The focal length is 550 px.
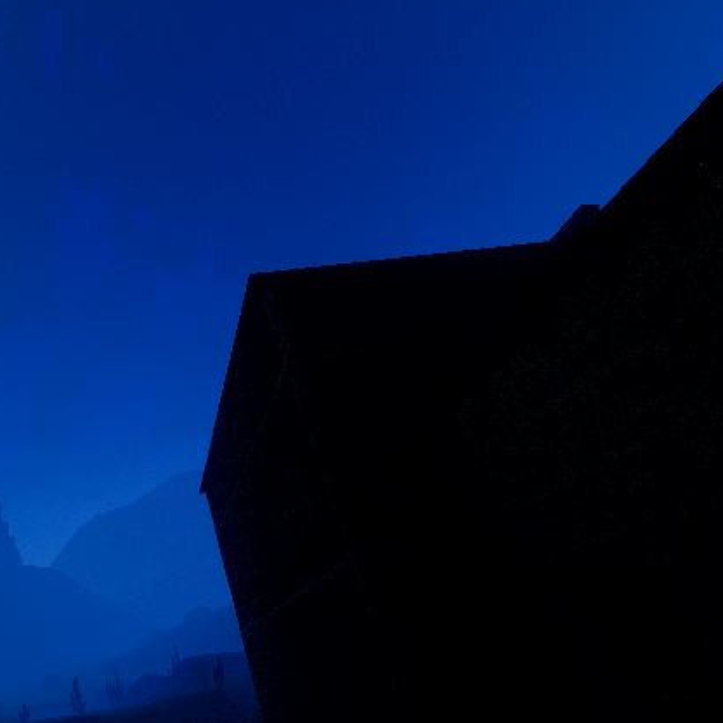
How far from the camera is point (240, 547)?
790 inches

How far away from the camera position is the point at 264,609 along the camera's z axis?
18.0 m

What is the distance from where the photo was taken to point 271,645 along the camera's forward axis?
18.1m

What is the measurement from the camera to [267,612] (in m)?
17.6

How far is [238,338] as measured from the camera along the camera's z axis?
14.0 meters

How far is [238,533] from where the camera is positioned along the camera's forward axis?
1981 cm

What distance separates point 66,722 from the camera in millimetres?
43940

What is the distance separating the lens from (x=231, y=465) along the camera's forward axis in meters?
18.9

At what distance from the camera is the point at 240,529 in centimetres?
1939
